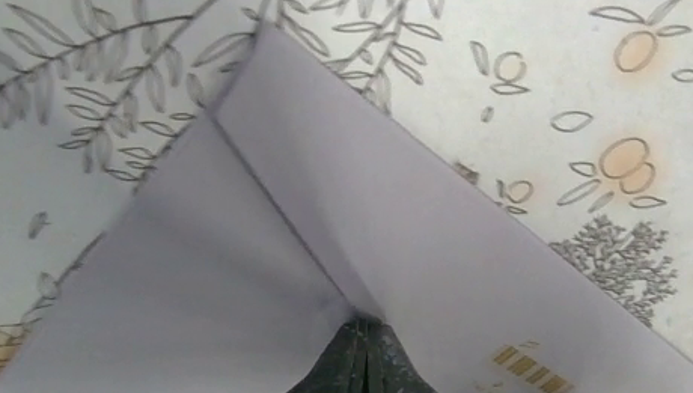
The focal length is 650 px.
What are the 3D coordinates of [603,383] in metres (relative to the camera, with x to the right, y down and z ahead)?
(0.074, 0.054, 0.179)

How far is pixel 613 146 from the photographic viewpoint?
0.451ft

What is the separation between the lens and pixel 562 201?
0.142m

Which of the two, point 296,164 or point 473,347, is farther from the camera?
point 473,347

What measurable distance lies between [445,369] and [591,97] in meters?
0.076

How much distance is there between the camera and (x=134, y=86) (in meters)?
0.111

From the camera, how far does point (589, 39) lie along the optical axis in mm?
123

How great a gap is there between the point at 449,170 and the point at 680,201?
0.061 m

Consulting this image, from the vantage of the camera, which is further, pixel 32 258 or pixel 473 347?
pixel 473 347

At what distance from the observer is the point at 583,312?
0.162 metres

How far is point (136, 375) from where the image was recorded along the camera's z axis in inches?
5.65

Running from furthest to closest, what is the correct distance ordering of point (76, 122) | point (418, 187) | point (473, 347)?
point (473, 347) → point (418, 187) → point (76, 122)

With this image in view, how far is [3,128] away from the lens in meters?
0.110

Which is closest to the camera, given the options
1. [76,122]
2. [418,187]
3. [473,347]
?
[76,122]

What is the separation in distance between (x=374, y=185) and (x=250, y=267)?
3.1 cm

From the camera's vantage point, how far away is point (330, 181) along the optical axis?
128 mm

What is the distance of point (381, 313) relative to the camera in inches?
5.85

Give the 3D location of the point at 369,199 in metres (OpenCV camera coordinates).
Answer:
(0.005, 0.001, 0.132)

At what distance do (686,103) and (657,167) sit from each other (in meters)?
0.015

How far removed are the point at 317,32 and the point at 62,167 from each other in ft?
0.164

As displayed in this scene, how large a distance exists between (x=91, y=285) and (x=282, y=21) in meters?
0.064

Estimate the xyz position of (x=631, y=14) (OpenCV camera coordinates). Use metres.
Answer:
(0.054, -0.034, 0.122)
